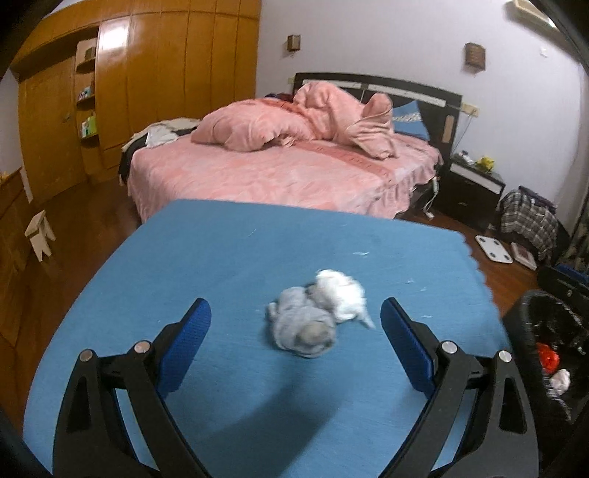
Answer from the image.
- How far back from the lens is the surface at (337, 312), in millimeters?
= 191
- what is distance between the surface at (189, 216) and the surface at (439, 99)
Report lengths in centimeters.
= 216.2
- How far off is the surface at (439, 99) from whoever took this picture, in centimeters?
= 140.8
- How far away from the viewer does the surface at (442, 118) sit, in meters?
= 1.466
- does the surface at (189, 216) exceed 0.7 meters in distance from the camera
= nope
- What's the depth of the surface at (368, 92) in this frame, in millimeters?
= 1828
